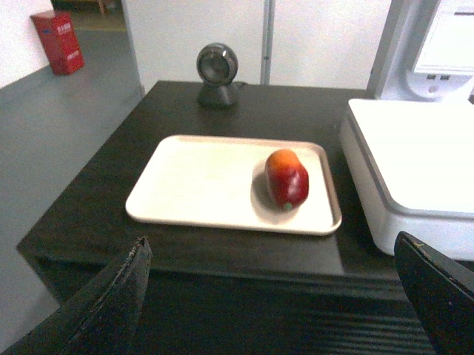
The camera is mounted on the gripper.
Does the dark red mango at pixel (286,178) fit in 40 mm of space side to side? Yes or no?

No.

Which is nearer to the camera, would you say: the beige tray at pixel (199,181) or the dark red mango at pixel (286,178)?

The dark red mango.

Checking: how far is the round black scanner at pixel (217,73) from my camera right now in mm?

663 mm.

